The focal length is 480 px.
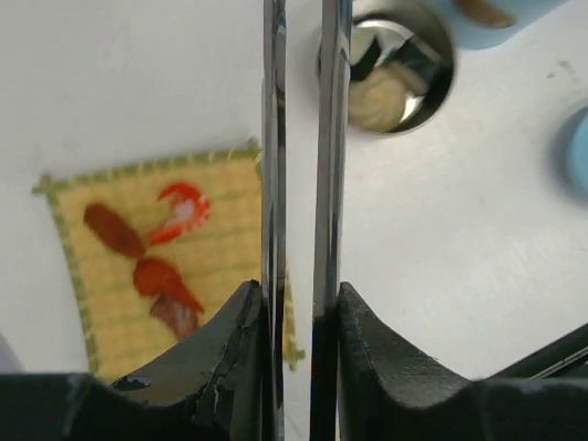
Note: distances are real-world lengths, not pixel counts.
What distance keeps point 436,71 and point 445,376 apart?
368 millimetres

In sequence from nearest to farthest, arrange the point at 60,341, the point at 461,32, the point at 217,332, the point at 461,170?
1. the point at 217,332
2. the point at 461,32
3. the point at 461,170
4. the point at 60,341

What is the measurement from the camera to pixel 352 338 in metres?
0.097

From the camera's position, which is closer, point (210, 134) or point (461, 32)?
point (461, 32)

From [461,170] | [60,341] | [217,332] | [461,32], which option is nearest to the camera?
[217,332]

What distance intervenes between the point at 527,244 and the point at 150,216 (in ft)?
1.200

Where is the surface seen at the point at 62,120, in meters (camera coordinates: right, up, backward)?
(-0.220, 0.095, -0.462)

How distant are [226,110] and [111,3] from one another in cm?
14.2

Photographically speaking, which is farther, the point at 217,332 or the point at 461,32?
the point at 461,32

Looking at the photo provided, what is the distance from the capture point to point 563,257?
461 mm

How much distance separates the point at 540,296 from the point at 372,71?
275 millimetres

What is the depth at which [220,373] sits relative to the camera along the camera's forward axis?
3.06 inches

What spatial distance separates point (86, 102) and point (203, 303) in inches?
8.65

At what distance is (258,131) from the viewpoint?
45.6 centimetres

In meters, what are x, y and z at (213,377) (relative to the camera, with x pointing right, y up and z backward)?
(-0.013, -0.025, -0.076)

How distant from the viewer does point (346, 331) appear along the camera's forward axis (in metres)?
0.105

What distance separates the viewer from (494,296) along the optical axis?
46.8cm

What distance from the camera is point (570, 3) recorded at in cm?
43.2

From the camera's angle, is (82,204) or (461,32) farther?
(82,204)

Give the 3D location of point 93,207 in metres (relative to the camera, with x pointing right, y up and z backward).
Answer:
(-0.188, 0.012, -0.454)

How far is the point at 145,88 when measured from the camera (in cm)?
45.5

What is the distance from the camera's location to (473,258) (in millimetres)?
464

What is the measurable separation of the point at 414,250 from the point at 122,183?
0.940 ft
